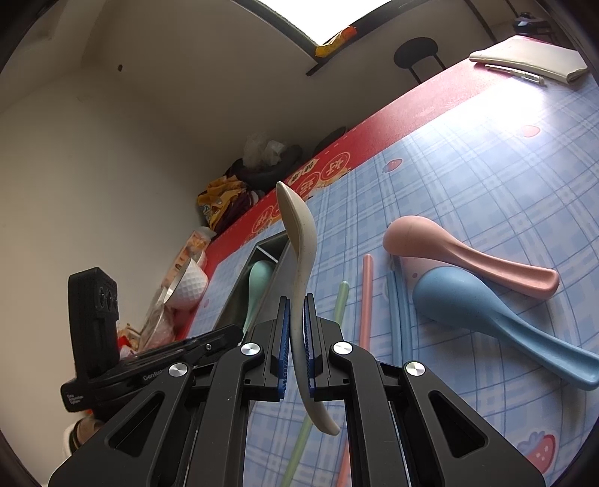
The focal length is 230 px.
| depth of the point at [216, 231] | 93.8 cm. |
| the point at [363, 142] → the point at [367, 292] length | 31.2 cm. |
| estimated depth of the point at [363, 142] | 37.7 cm. |
| depth of the point at [198, 157] | 124.4 cm. |
| more remote of the point at [245, 331] and the point at [306, 248] | The point at [245, 331]. |
| the point at [367, 292] distance from lens | 17.4 cm. |
| the point at [196, 99] depth estimate | 109.0 cm. |
